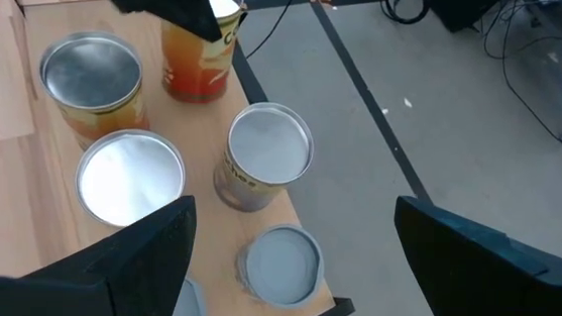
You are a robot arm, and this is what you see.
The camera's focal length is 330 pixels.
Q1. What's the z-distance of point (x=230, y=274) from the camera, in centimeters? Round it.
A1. 30 centimeters

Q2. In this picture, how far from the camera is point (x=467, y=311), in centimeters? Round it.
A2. 8 centimeters

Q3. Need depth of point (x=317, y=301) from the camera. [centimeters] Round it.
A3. 31 centimeters

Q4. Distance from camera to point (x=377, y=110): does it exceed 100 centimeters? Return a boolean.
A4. True

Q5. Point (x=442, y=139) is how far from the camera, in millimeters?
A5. 1777 millimeters

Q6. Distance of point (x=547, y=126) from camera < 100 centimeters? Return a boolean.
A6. False

